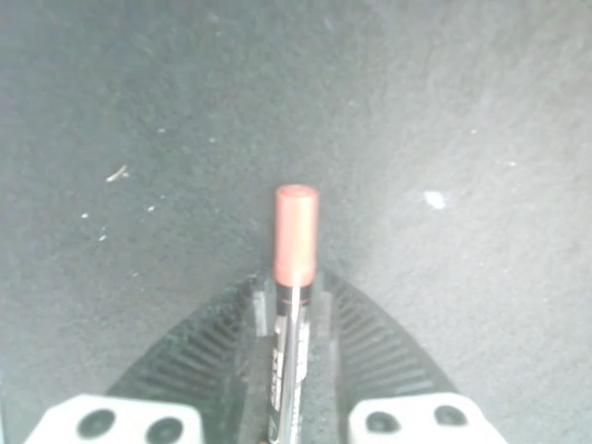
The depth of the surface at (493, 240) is 121 millimetres.
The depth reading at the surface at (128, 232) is 119 millimetres.
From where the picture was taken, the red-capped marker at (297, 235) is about 115 millimetres away.
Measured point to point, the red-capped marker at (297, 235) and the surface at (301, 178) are 16 millimetres apart.
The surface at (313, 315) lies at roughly 124 millimetres from the camera.
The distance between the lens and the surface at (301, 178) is 113 millimetres.
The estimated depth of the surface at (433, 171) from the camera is 112 millimetres.
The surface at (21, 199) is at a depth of 114 millimetres.
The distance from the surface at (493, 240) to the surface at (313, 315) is 57 millimetres.
